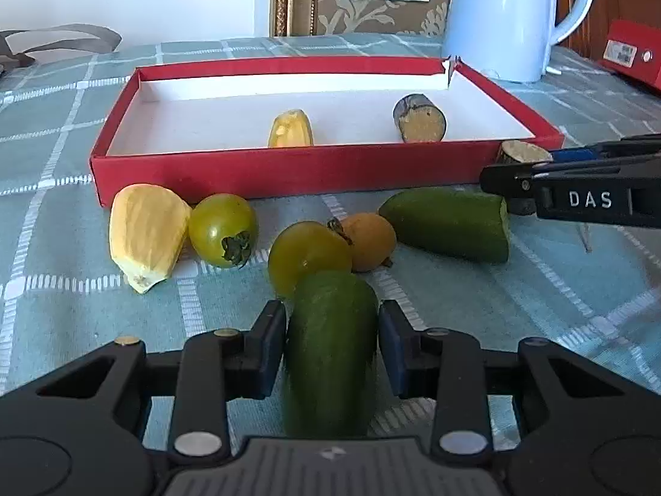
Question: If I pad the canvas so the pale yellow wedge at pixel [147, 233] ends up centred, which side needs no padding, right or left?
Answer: right

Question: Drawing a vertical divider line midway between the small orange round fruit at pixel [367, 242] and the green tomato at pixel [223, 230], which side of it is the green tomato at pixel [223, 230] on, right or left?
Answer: left

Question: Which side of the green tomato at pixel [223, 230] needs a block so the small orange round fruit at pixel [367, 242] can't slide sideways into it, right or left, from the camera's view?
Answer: right

